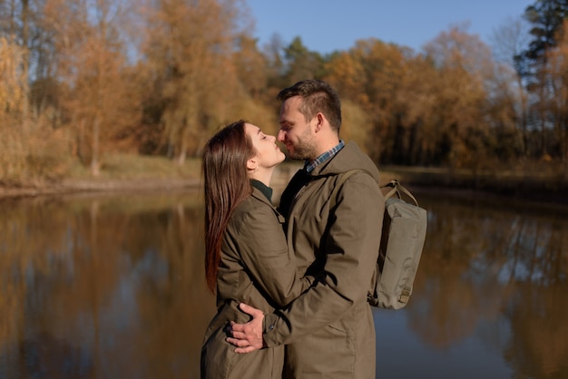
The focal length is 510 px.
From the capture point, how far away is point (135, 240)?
37.6ft

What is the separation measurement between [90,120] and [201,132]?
7.03 meters

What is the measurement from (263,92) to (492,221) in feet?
105

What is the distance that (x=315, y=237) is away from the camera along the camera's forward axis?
2.17 m

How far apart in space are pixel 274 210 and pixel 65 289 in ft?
20.5

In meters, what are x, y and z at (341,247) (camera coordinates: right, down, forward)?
(0.23, 0.23, 2.03)

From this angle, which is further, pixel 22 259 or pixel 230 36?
pixel 230 36

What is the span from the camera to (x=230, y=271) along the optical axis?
7.16ft

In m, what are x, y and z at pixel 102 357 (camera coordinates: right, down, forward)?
(-1.82, 1.69, 5.11)

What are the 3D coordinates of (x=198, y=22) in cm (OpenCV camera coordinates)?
(-482, -941, 2864)

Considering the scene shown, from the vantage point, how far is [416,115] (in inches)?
1371

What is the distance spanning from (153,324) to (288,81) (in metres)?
42.6

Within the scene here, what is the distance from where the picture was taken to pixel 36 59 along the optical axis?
2723 cm

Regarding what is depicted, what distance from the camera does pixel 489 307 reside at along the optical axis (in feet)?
23.8

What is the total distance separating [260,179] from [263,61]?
147 feet

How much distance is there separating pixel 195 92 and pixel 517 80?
58.7ft

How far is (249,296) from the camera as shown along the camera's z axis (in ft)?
7.06

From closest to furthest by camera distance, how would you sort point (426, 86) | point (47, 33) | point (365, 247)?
1. point (365, 247)
2. point (47, 33)
3. point (426, 86)

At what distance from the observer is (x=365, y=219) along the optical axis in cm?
204

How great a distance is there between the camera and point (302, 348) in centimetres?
214

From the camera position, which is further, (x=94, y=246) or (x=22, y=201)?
(x=22, y=201)

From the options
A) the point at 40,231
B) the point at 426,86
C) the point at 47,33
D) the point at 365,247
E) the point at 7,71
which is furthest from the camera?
the point at 426,86
